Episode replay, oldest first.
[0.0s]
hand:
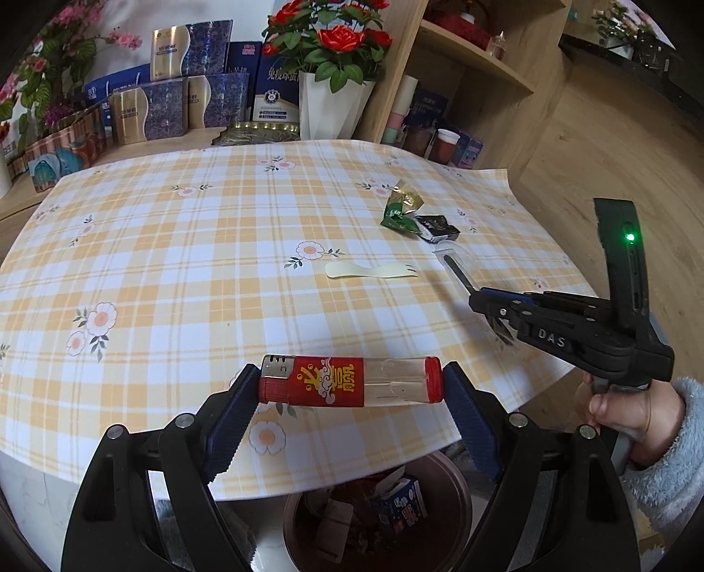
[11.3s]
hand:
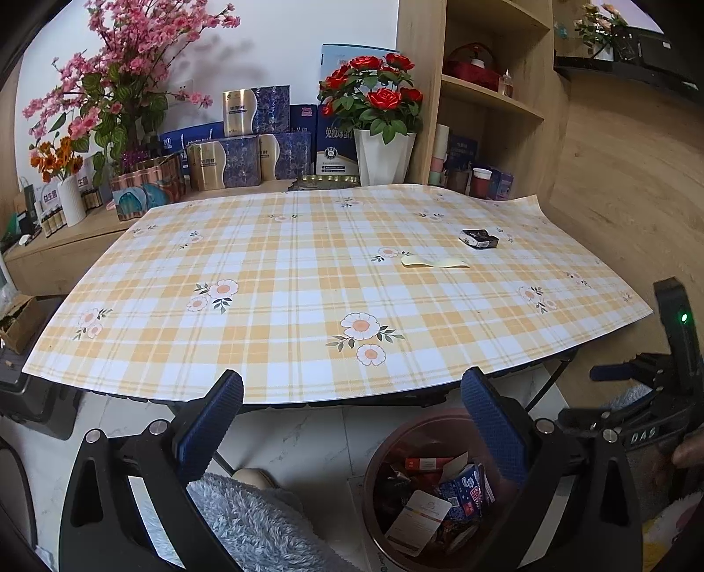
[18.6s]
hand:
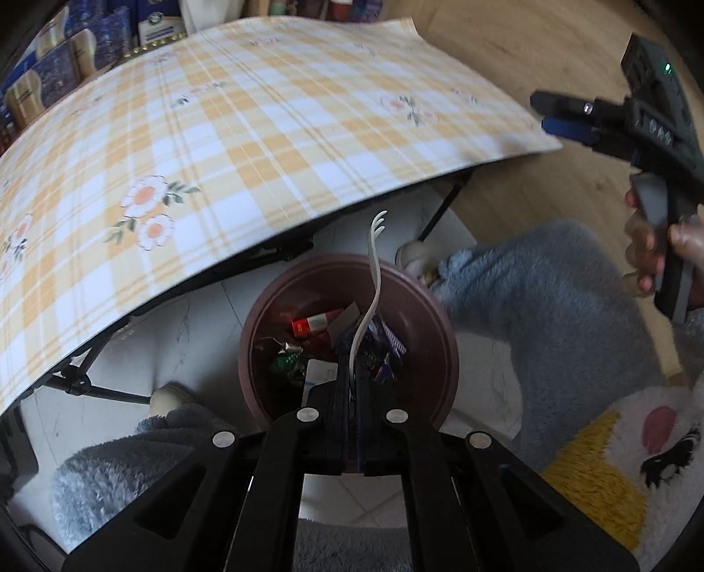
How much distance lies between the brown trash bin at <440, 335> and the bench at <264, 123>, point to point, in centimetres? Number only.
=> 31.2
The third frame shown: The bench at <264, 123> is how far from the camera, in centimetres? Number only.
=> 19.2
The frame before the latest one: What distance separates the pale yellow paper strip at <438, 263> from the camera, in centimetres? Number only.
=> 39.1
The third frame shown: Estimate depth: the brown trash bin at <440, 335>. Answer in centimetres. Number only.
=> 33.7
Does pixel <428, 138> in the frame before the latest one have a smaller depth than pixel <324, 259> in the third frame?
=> No.
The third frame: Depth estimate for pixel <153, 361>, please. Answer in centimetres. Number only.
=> 51.6
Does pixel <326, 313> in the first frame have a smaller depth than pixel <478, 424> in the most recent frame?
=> Yes.
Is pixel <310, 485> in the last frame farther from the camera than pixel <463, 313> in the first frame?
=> Yes.
